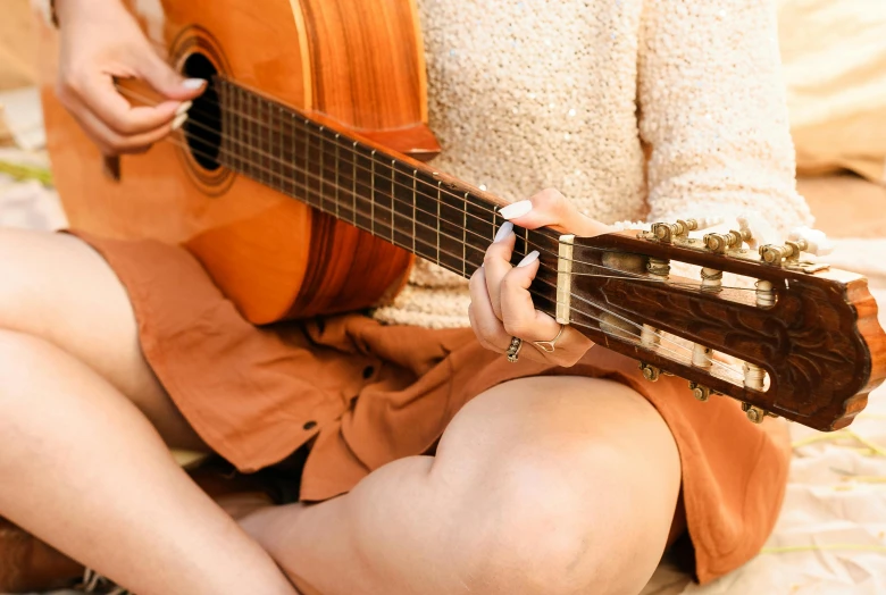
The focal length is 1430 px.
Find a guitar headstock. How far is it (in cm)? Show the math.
Position in the image: (732, 315)
Endpoints: (561, 260), (885, 362)
Size in pixels = sqrt((885 - 561)^2 + (362 - 260)^2) = 340 px
True size: about 19.0 cm
Depth = focal length * true size / size in pixels = 1430 * 19.0 / 340 = 79.9 cm
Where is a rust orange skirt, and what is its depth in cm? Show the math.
Position in the image: (403, 396)
Endpoints: (74, 232), (784, 487)
Size in pixels = sqrt((784 - 74)^2 + (487 - 232)^2) = 754 px
True size: about 58.8 cm
Depth = focal length * true size / size in pixels = 1430 * 58.8 / 754 = 111.5 cm
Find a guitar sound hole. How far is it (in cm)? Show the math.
Position in the image: (203, 115)
Endpoints: (200, 53), (208, 169)
Size in pixels = sqrt((208 - 200)^2 + (169 - 53)^2) = 116 px
True size: about 9.9 cm
Depth = focal length * true size / size in pixels = 1430 * 9.9 / 116 = 122.0 cm
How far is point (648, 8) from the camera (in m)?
1.07
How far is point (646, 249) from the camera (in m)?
0.83
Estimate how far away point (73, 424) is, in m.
1.01
